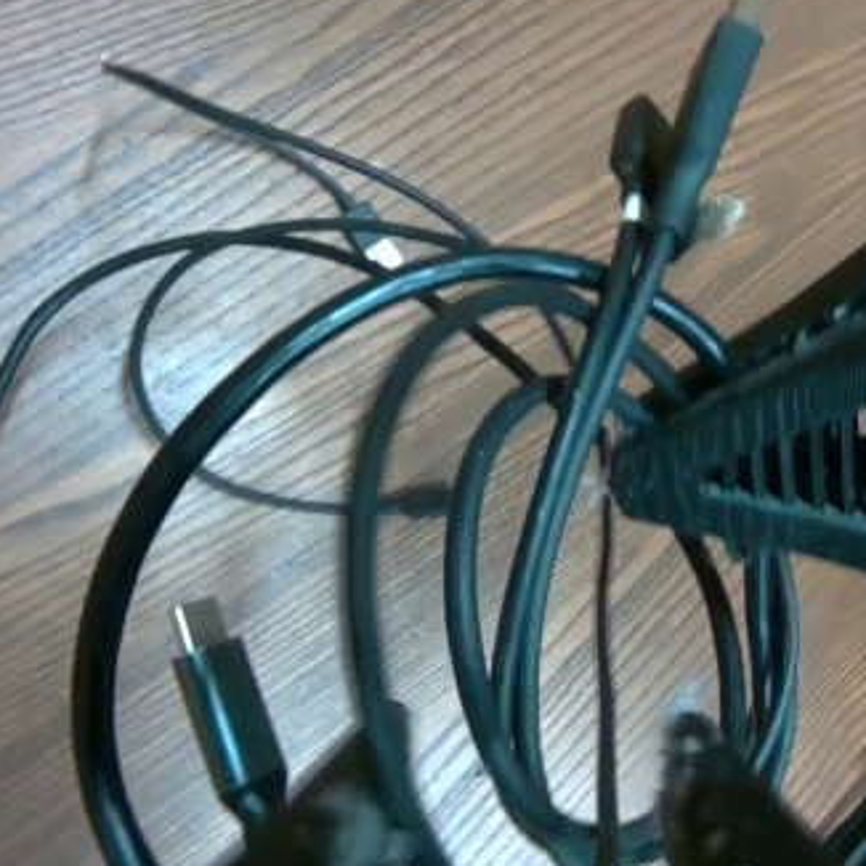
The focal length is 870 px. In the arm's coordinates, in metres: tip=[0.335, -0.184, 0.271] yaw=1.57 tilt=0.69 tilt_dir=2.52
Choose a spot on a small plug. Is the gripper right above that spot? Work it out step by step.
Small plug: at (373, 243)
Where the gripper would land: (238, 578)
Gap right in the image ≈ 0.050 m
Gap up in the image ≈ 0.144 m
Image right, in the arm's axes = (cos(yaw), sin(yaw)) = (cos(1.57), sin(1.57)) = (0.001, 1.000)
Image up, in the arm's axes = (-sin(yaw), cos(yaw)) = (-1.000, 0.001)
Move = gap right · image right + gap up · image up = 0.050 · (0.001, 1.000) + 0.144 · (-1.000, 0.001) = (-0.144, 0.050) m
Target = tip + move = (0.335, -0.184) + (-0.144, 0.050) = (0.191, -0.134) m
Distance to move = √((-0.144)² + 0.050²) = 0.152 m
Lined up (within 0.02 m)? 0.152 ≥ 0.02, so no
